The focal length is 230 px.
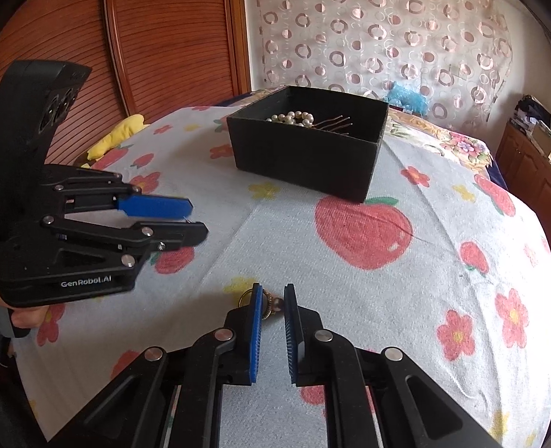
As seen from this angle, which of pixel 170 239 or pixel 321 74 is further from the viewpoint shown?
pixel 321 74

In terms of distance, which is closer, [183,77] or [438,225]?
[438,225]

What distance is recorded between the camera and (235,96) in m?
1.229

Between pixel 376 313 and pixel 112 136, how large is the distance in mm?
706

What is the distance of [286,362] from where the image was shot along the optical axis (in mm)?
102

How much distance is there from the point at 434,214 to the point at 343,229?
9.5 cm

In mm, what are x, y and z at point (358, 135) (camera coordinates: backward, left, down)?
(-243, -99, -106)

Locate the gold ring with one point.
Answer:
[245,298]

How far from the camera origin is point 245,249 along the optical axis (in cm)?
15.5

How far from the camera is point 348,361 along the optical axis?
6.3 centimetres

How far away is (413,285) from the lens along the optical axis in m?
0.126

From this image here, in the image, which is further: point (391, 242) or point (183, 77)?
point (183, 77)

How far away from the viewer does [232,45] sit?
3.252 feet

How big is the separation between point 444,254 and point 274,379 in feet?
0.491

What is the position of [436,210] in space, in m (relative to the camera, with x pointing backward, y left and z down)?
(-0.171, -0.148, -0.015)

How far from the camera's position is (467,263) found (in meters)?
0.131

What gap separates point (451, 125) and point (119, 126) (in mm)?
2204

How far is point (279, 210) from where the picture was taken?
17.8 cm
